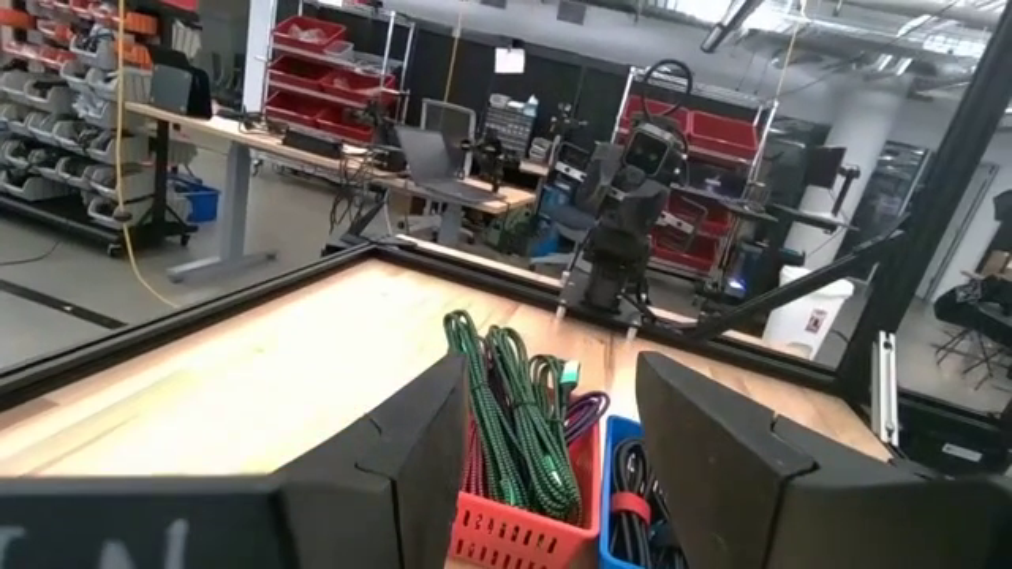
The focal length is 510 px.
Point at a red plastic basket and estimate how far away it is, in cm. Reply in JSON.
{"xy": [301, 73], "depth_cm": 472.4}
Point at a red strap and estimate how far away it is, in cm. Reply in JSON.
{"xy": [626, 503], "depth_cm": 31.1}
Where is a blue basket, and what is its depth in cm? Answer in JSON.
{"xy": [623, 429], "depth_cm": 38.9}
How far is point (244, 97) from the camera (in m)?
4.730
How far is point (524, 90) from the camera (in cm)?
471.1
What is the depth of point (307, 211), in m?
4.302
